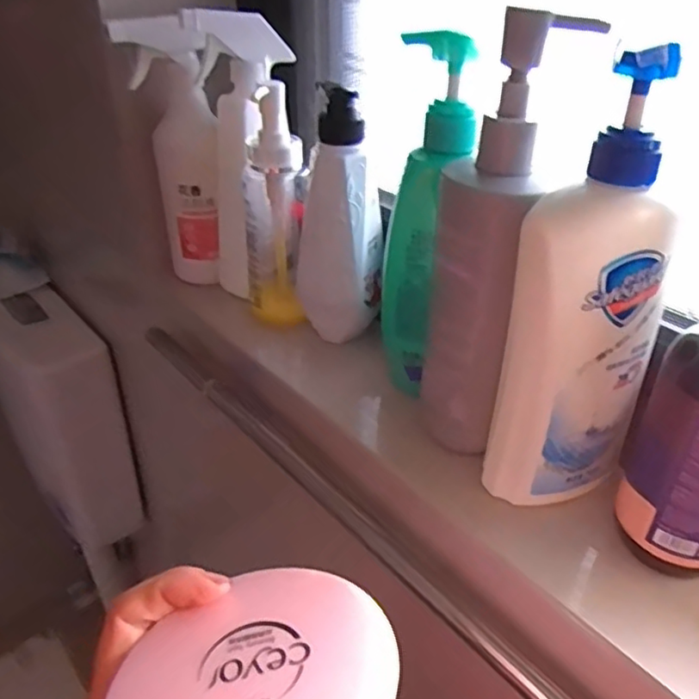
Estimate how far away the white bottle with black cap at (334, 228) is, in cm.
49.8
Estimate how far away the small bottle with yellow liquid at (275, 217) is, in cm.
53.2
